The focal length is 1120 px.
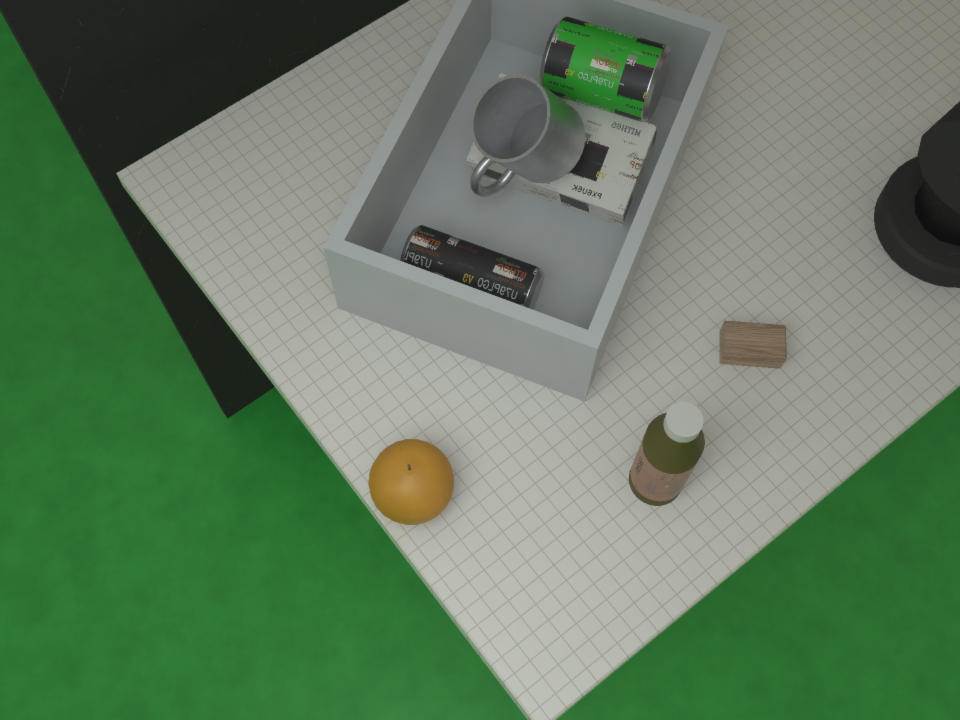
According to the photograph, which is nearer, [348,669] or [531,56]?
[531,56]

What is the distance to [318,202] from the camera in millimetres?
1155

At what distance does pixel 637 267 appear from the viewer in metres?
1.099

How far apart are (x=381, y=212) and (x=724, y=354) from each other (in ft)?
1.165

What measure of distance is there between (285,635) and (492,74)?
3.488ft

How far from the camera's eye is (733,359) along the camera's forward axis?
1.070 m

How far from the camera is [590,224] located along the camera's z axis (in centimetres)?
114.3

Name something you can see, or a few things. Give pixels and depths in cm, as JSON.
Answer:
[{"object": "bottle", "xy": [667, 454], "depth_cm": 91.7}, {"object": "mug", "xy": [518, 127], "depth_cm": 109.5}]

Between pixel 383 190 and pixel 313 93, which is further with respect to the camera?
pixel 313 93

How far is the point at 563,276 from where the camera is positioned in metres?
1.118

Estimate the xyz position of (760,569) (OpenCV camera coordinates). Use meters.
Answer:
(0.481, 0.360, 1.919)

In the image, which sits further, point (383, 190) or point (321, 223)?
point (321, 223)

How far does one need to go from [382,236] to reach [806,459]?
0.461m

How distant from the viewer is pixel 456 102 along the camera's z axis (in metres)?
1.198

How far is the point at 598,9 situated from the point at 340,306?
1.308 feet

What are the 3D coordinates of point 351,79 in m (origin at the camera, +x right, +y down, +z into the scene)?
(-0.140, -0.306, 1.220)

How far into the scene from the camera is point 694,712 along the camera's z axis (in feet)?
5.977

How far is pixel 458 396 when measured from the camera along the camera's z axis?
106.8 cm
